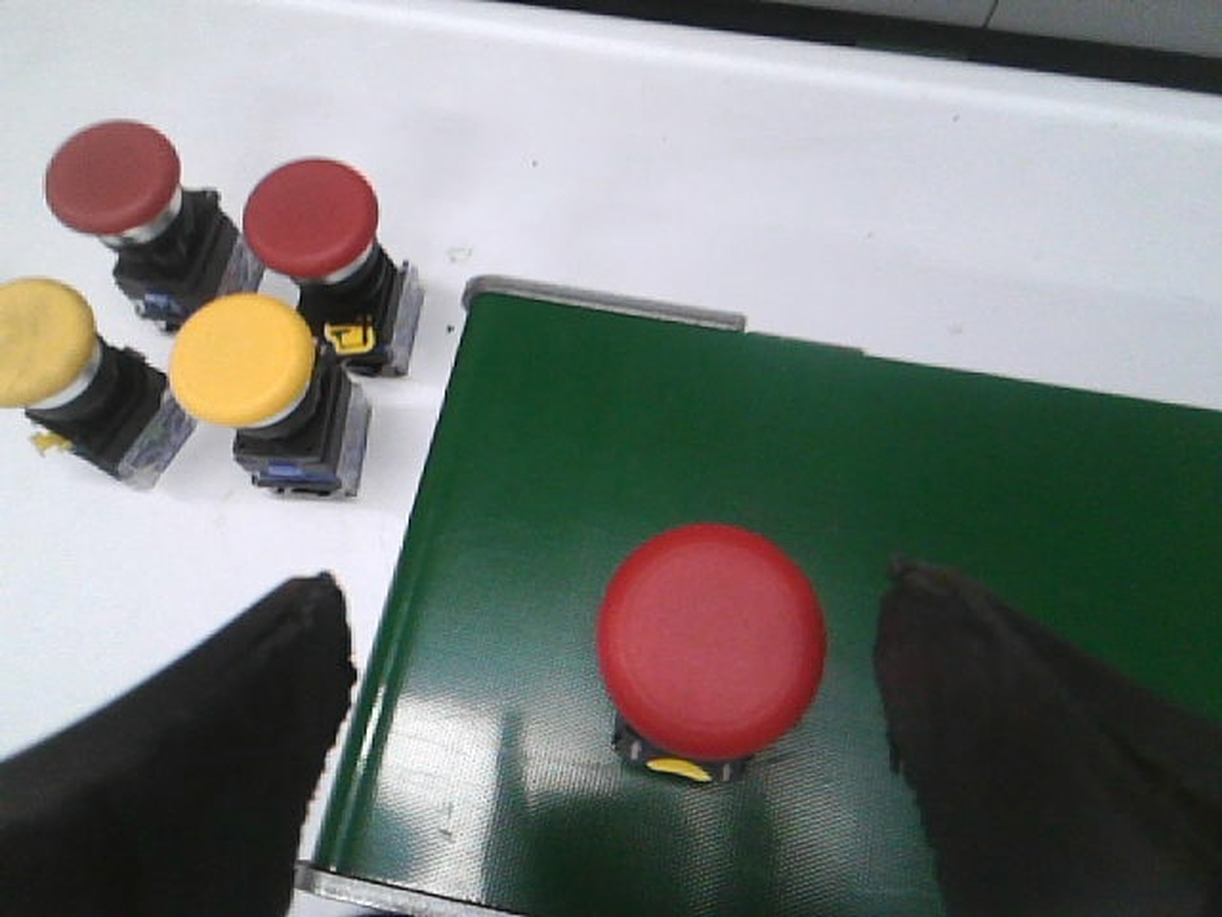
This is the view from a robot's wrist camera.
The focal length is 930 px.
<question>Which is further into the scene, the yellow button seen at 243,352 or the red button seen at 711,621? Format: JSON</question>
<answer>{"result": "yellow button"}</answer>
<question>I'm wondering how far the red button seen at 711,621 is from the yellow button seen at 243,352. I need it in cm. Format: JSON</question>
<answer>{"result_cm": 15.6}</answer>
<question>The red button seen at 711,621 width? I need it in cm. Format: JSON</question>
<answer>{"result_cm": 3.8}</answer>
